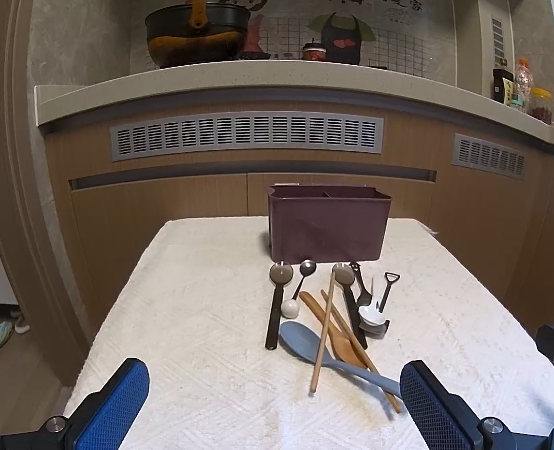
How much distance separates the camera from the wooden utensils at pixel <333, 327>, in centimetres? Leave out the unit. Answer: 30.8
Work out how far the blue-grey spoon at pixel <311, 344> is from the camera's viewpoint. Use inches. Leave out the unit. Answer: 10.9
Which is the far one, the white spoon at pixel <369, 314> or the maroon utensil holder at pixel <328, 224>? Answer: maroon utensil holder
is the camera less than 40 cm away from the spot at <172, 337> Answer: yep
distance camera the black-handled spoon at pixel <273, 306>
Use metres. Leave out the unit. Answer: 0.346
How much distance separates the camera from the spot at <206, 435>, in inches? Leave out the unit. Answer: 7.3
